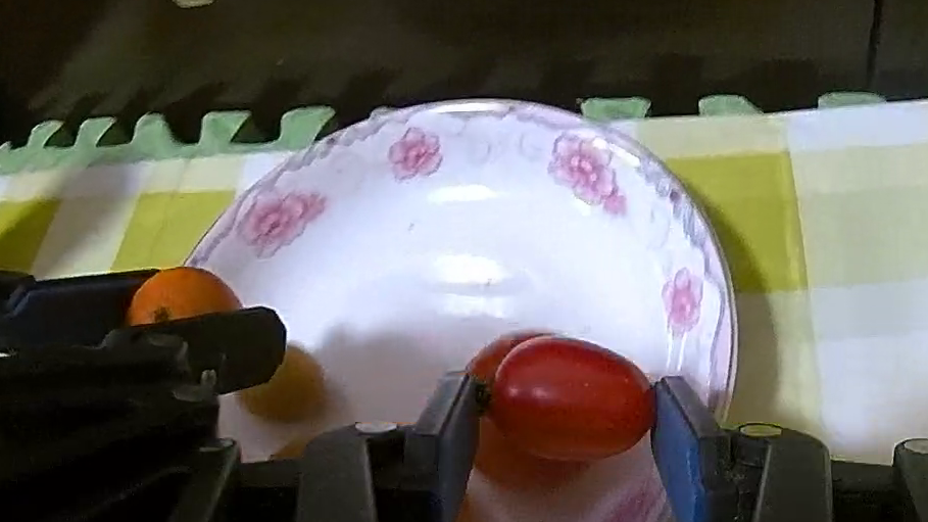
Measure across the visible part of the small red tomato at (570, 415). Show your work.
Physical size ≈ 2.3 cm
Edges: (564, 460), (581, 341)
Size in pixels = √((581 − 564)² + (460 − 341)²) = 120 px
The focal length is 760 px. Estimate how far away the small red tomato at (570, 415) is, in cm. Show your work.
Depth = focal length × physical size ÷ size in pixels = 760 × 2.3 ÷ 120 = 14.6 cm
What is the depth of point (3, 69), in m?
0.341
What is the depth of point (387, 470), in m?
0.099
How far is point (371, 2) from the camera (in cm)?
28.5
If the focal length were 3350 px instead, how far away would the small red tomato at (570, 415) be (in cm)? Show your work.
Depth = focal length × physical size ÷ size in pixels = 3350 × 2.3 ÷ 120 = 64.2 cm
